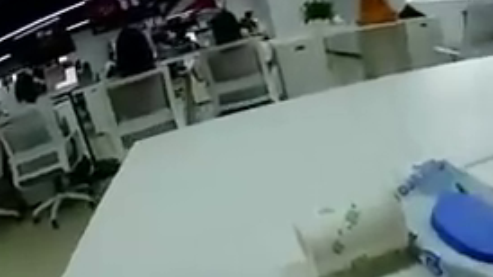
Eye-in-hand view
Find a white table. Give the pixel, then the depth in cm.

236,207, 50.3 centimetres

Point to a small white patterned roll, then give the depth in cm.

351,236, 30.6 centimetres

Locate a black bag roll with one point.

Not in view.

